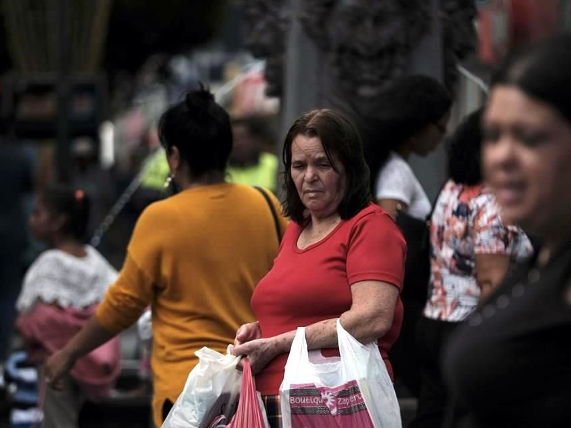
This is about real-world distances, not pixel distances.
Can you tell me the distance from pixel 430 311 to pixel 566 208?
17.2 feet

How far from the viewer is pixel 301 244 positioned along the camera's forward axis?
8.39m

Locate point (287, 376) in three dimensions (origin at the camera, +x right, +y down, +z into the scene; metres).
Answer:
(0.01, 0.45, 7.75)

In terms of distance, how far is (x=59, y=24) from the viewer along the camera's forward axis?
2990cm

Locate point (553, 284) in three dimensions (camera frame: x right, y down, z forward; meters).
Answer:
(0.44, 0.12, 4.60)

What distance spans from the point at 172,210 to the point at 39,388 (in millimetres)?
4481

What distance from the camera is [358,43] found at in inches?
552

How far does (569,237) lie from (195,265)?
16.5 feet

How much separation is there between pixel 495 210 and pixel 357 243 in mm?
1295

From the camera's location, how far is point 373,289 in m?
7.86

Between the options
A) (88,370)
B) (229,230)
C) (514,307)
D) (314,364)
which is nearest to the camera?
(514,307)

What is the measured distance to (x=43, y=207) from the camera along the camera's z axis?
14022 millimetres

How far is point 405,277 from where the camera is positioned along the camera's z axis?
10.5 metres

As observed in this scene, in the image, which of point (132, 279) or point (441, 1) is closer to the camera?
point (132, 279)

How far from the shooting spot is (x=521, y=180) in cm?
462

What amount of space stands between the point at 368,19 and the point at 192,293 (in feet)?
14.9

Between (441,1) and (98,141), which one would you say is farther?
(98,141)

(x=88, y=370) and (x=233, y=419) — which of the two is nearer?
(x=233, y=419)

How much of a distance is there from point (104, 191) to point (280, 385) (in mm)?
29112

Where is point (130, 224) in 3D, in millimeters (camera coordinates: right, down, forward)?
(-2790, 187, 50465)

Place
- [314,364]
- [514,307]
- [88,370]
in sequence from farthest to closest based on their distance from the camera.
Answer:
[88,370]
[314,364]
[514,307]

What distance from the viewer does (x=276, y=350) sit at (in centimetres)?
805

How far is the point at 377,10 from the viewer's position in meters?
14.0
